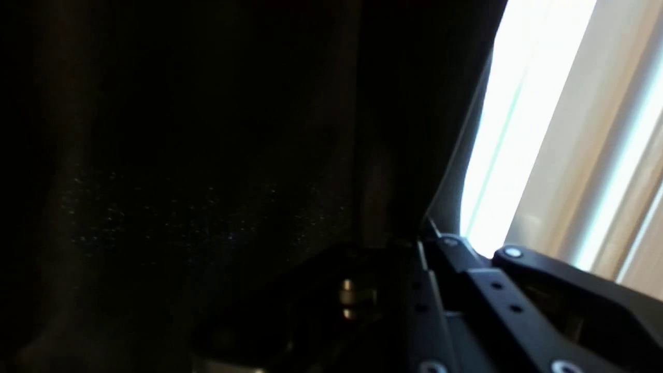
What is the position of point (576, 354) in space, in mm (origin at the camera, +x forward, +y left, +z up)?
(72, -46, -32)

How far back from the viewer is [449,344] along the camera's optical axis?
0.075 metres

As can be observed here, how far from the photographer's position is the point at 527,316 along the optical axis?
8.5cm

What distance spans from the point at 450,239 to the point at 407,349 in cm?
6.3

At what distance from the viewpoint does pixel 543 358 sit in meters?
0.071

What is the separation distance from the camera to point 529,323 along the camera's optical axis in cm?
8.2

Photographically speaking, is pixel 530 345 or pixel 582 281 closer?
pixel 530 345

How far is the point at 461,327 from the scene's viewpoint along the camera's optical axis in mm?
91

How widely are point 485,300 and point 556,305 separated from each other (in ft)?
0.114

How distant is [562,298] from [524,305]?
25mm

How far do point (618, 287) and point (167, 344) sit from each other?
21.3 centimetres

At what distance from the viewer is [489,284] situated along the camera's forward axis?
9.7 centimetres

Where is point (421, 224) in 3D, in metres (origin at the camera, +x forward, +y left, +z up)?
(0.142, -0.033, -0.014)

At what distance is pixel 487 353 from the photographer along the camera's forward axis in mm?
83

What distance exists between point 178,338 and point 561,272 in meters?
0.193

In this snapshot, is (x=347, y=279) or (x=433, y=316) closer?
(x=433, y=316)

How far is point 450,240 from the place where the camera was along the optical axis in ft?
0.423

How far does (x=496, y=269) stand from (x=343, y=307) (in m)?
0.048

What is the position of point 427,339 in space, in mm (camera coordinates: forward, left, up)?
(76, -19, -30)

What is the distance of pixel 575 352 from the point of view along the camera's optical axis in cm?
7.3
